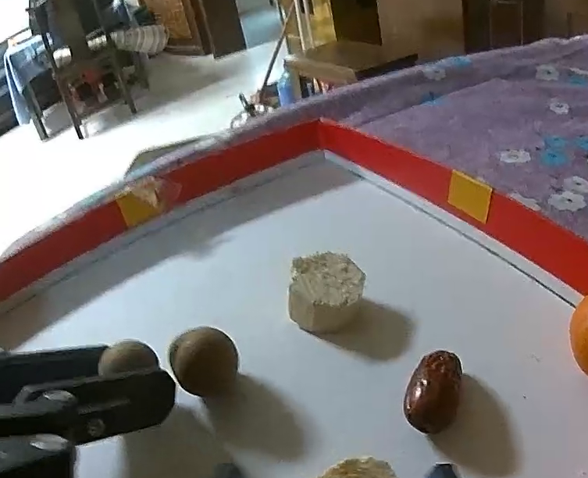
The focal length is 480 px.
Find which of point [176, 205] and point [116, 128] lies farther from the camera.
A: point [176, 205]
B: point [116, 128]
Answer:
B
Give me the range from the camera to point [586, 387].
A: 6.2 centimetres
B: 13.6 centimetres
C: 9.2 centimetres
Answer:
B
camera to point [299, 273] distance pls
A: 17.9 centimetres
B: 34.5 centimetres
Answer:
A
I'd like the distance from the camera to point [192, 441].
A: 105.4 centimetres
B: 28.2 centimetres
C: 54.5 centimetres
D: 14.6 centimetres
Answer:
D
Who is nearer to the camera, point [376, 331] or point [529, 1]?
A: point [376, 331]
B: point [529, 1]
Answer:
A
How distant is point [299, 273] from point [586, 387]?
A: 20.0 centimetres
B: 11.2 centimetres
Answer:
B
